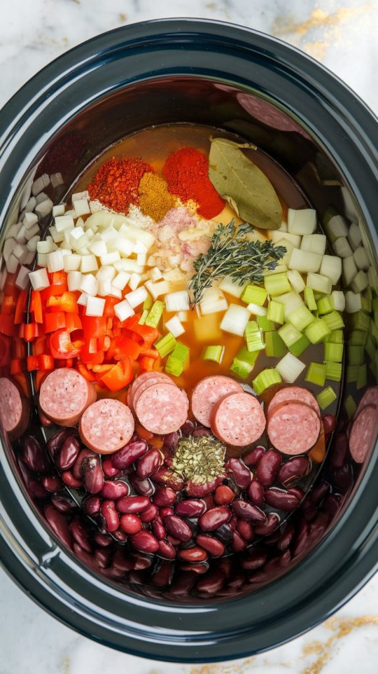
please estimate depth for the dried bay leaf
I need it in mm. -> 522 mm
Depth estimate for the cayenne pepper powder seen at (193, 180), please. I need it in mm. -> 528 mm
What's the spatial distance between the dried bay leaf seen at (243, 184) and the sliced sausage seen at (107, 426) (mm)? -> 182 mm
